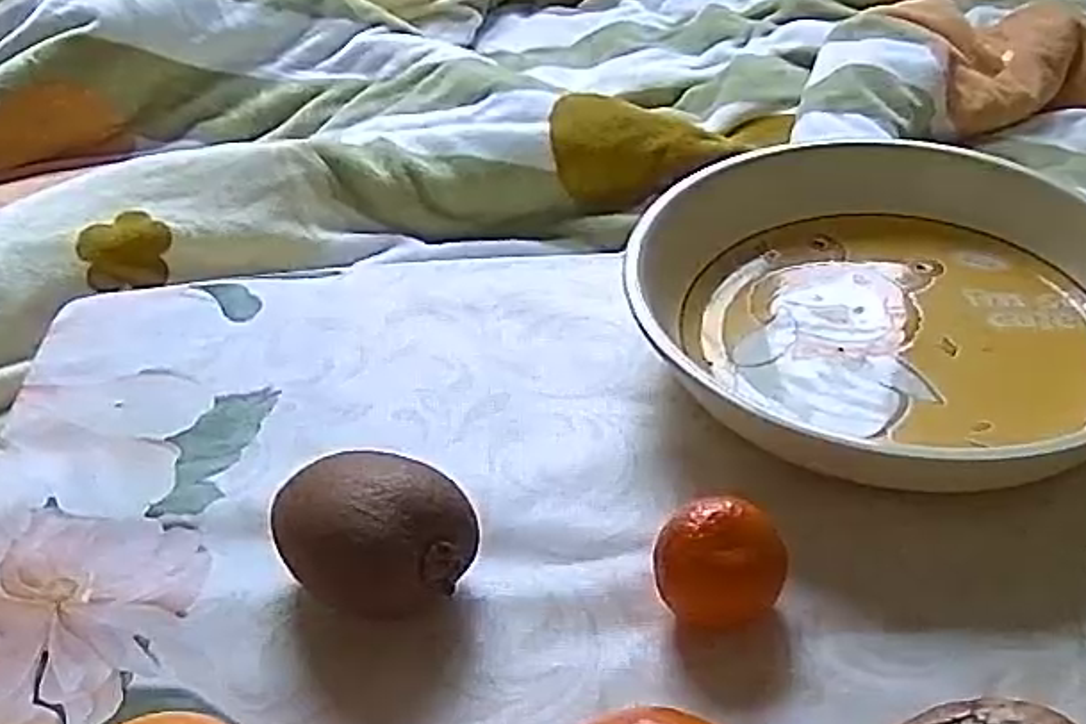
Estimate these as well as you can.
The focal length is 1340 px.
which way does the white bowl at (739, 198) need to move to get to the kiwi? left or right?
Left.
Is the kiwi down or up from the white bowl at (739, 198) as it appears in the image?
Down.
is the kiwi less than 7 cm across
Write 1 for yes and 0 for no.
1
